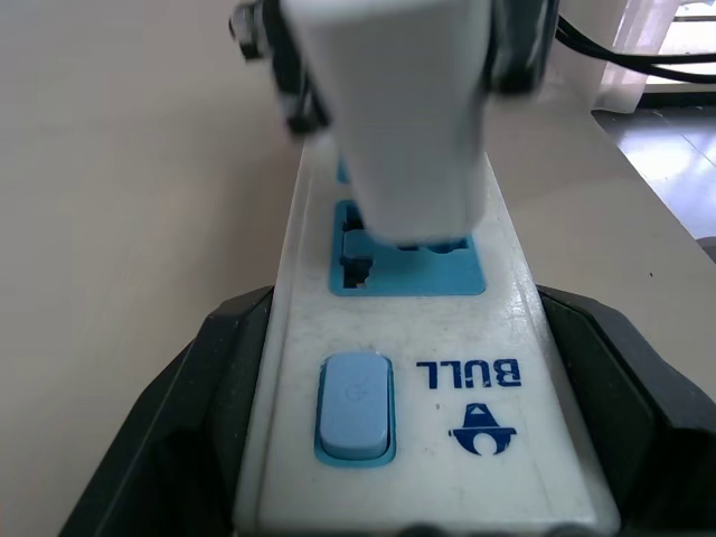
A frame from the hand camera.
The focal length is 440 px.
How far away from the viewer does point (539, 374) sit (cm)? 7.7 centimeters.
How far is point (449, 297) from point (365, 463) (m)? 0.037 meters.
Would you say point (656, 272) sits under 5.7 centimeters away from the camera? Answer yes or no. No.
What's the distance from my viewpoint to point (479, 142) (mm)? 63 millimeters.
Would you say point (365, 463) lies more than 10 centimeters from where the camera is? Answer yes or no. No.
